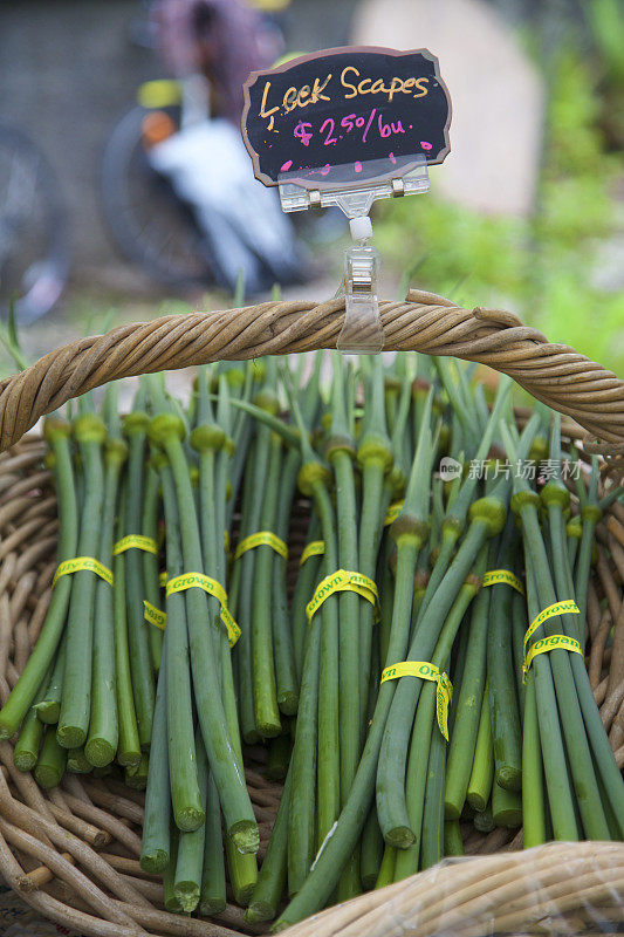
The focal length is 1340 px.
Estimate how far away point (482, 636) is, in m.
0.619
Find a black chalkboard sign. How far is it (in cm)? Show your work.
Position in the image: (345, 114)
Edge pixels: (242, 128), (448, 100)
Size in pixels = sqrt((448 - 242)^2 + (128 - 100)^2) = 208 px
Actual size: about 9.1 cm
Depth = focal length * actual size / size in pixels = 1340 * 9.1 / 208 = 58.6 cm
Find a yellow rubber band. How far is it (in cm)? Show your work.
Position in the image: (426, 675)
Edge pixels: (402, 661), (448, 708)
Size in pixels = sqrt((448 - 402)^2 + (708 - 661)^2) = 66 px
Actual size: about 2.9 cm
Depth = focal length * actual size / size in pixels = 1340 * 2.9 / 66 = 58.9 cm
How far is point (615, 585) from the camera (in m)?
0.659
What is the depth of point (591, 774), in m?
0.551
